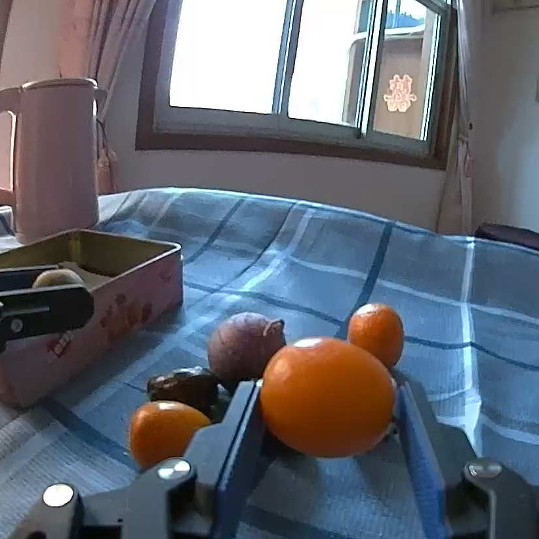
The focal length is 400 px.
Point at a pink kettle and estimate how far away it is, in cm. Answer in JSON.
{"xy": [53, 195], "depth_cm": 44.0}
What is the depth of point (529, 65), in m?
2.081
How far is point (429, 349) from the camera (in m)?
0.313
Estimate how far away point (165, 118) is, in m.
1.224
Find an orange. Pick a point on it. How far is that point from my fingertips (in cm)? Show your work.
Where the fingertips would meet: pixel (330, 401), depth ≈ 12.9 cm
Orange: pixel (326, 397), depth ≈ 10.3 cm
Ahead = object depth - fingertip depth = 10.3 - 12.9 = -2.6 cm
Right of the fingertips ≈ -0.1 cm
Down from the fingertips ≈ -0.9 cm
Total distance = √(ahead² + right² + down²) = √((-2.6)² + (-0.1)² + (-0.9)²) = 2.8 cm
